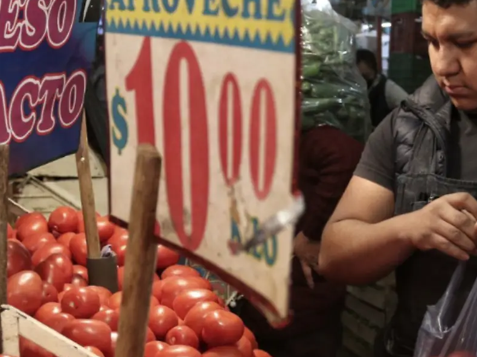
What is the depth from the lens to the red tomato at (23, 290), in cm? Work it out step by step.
Edges: (31, 270), (31, 315)
True span across the line of sight ≈ 12.7 cm
Apparent span = 315 − 270 = 45 px
Focal length ≈ 900 px
Distance = focal length × true span ÷ apparent span = 900 × 12.7 ÷ 45 = 254.0 cm
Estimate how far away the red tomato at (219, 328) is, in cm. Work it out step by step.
Edges: (199, 328), (244, 328)
True span across the line of sight ≈ 11.6 cm
Apparent span = 244 − 199 = 45 px
Distance = focal length × true span ÷ apparent span = 900 × 11.6 ÷ 45 = 232.0 cm
